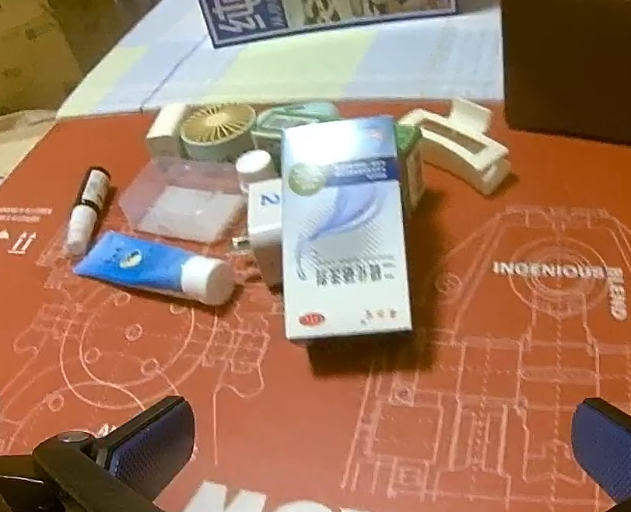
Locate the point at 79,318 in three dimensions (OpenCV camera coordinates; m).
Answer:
(-0.166, 0.043, 0.386)

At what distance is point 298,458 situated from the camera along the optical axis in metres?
0.283

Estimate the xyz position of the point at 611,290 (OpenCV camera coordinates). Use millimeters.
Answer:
(170, 20, 307)

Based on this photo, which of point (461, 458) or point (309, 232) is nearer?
point (461, 458)

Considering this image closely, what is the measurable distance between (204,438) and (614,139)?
352 mm

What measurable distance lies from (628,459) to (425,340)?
219 millimetres

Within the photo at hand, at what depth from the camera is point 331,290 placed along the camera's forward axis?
29.4 centimetres

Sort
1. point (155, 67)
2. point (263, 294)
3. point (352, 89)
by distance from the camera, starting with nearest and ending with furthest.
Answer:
point (263, 294), point (352, 89), point (155, 67)

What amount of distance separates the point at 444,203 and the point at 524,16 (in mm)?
142

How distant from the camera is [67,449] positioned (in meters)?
0.088

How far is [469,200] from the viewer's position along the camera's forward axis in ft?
1.263

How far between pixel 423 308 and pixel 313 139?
11.4 centimetres

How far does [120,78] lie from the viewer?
0.645 metres

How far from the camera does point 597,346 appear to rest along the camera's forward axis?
0.938 feet

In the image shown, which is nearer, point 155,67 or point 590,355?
point 590,355

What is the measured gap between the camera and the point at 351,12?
0.590m

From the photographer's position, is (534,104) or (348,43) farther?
(348,43)

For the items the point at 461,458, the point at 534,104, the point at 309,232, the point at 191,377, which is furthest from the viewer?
the point at 534,104

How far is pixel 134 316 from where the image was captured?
0.377m

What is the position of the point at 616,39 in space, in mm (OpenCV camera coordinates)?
(197, -147, 333)

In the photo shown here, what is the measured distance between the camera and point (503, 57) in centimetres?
38.7

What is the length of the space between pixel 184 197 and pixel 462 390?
265mm

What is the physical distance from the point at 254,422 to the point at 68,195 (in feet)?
1.024
